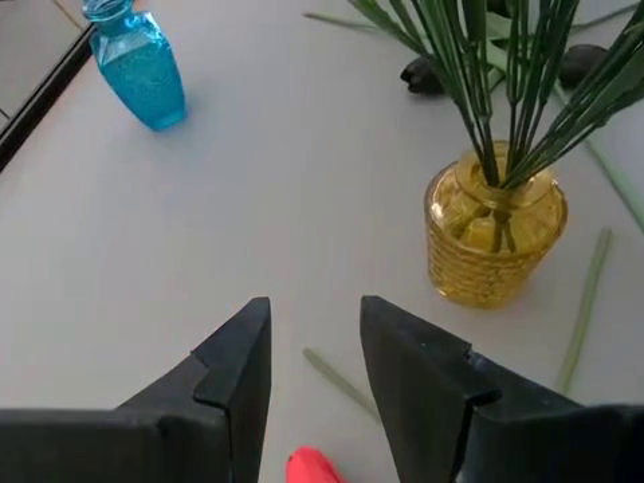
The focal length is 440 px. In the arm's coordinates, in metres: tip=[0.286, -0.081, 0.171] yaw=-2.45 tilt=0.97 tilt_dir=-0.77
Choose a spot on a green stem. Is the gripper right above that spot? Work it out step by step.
Green stem: at (597, 262)
Where the gripper would land: (340, 453)
Error right in the picture ≈ 0.182 m
Error up in the picture ≈ 0.110 m
Picture right, in the arm's axes = (cos(yaw), sin(yaw)) = (cos(-2.45), sin(-2.45)) = (-0.770, -0.638)
Picture up, in the arm's axes = (-sin(yaw), cos(yaw)) = (0.638, -0.770)
Move = error right × picture right + error up × picture up = 0.182 × (-0.770, -0.638) + 0.110 × (0.638, -0.770) = (-0.070, -0.201) m
Target = tip + move = (0.286, -0.081) + (-0.070, -0.201) = (0.216, -0.282) m
Length of the move = √((-0.070)² + (-0.201)²) = 0.213 m
Lined up (within 0.02 m)? 0.213 ≥ 0.02, so no
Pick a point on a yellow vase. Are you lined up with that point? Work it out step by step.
Yellow vase: at (493, 227)
Where the gripper would land: (340, 453)
Error right in the picture ≈ 0.093 m
Error up in the picture ≈ 0.093 m
Picture right, in the arm's axes = (cos(yaw), sin(yaw)) = (cos(-2.45), sin(-2.45)) = (-0.770, -0.638)
Picture up, in the arm's axes = (-sin(yaw), cos(yaw)) = (0.638, -0.770)
Move = error right × picture right + error up × picture up = 0.093 × (-0.770, -0.638) + 0.093 × (0.638, -0.770) = (-0.012, -0.131) m
Target = tip + move = (0.286, -0.081) + (-0.012, -0.131) = (0.274, -0.212) m
Length of the move = √((-0.012)² + (-0.131)²) = 0.132 m
Lined up (within 0.02 m)? 0.132 ≥ 0.02, so no
